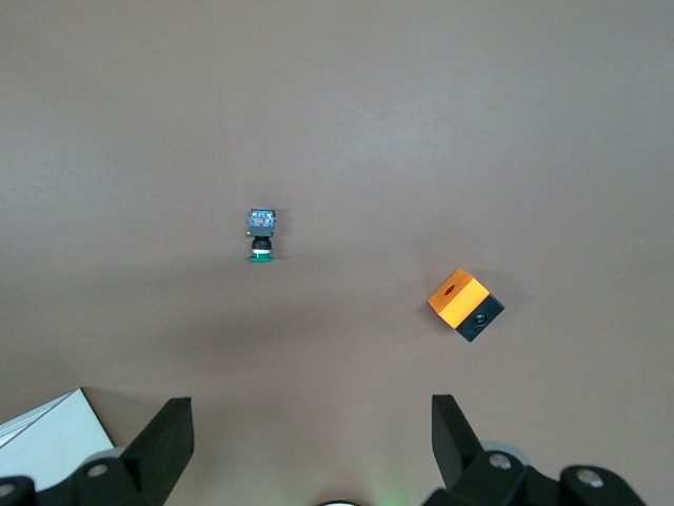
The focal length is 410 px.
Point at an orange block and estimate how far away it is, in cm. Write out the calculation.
Position in the image: (463, 304)
Edge pixels: (443, 283), (487, 326)
Size in pixels = sqrt((487 - 443)**2 + (326 - 283)**2) = 62 px
Physical size ~ 9.1 cm
Depth = focal length * physical size / size in pixels = 410 * 9.1 / 62 = 60.2 cm
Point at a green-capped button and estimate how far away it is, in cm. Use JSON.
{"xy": [260, 235], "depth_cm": 60.7}
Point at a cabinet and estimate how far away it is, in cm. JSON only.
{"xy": [47, 436], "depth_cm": 57.5}
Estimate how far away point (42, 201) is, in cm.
62.5
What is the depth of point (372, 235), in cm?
63.3
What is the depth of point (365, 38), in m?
0.585
